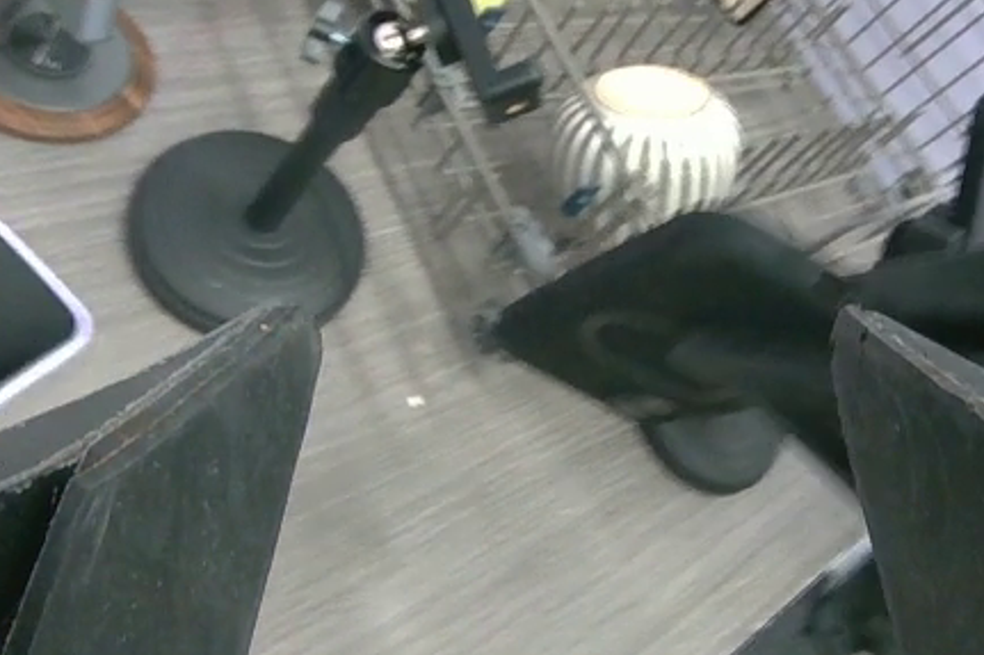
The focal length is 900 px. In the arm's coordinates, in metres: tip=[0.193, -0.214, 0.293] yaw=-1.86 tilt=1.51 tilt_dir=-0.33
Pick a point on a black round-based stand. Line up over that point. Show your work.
Black round-based stand: at (715, 453)
Spot straight below the gripper: (196, 634)
Error right in the image ≈ 0.256 m
Error up in the image ≈ 0.119 m
Image right, in the arm's axes = (cos(yaw), sin(yaw)) = (cos(-1.86), sin(-1.86)) = (-0.285, -0.958)
Image up, in the arm's axes = (-sin(yaw), cos(yaw)) = (0.958, -0.285)
Move = error right × image right + error up × image up = 0.256 × (-0.285, -0.958) + 0.119 × (0.958, -0.285) = (0.041, -0.279) m
Target = tip + move = (0.193, -0.214) + (0.041, -0.279) = (0.234, -0.493) m
Length of the move = √(0.041² + (-0.279)²) = 0.282 m
Lined up already (within 0.02 m)? 0.282 ≥ 0.02, so no
